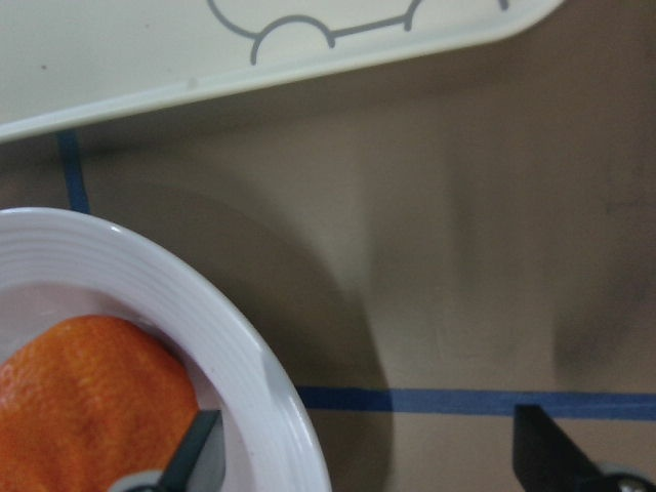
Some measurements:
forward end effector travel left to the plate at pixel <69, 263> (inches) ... 0.9
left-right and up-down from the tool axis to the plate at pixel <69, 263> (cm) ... left 10.9 / up 4.9
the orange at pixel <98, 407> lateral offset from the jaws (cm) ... left 8.8
